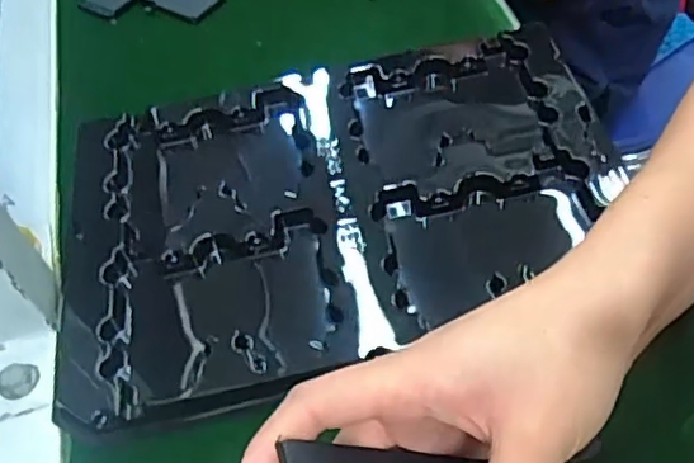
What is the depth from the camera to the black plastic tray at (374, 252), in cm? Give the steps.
Edges: (64, 295), (623, 170)
Physical span across the view ≈ 30.6 cm
Apparent span = √((623 - 64)² + (295 - 170)²) = 573 px
Focal length ≈ 730 px
Depth = focal length · physical span / apparent span = 730 · 30.6 / 573 = 39.0 cm
